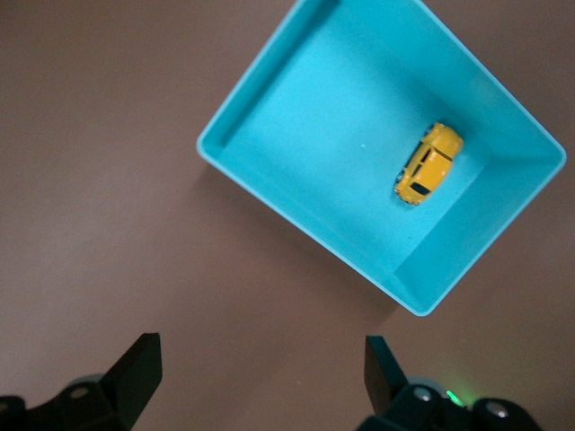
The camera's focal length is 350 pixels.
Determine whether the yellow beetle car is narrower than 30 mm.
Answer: no
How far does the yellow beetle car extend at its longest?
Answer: about 106 mm
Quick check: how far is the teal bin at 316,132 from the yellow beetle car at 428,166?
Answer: about 146 mm
